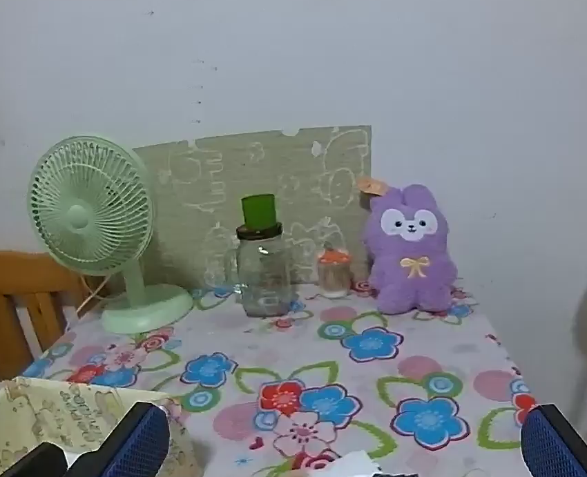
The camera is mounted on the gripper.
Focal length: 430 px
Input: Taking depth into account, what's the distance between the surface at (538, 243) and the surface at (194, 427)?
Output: Around 0.695 m.
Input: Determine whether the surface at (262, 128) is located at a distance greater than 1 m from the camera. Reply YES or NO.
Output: NO
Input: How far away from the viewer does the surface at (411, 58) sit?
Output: Somewhere near 0.680 m.
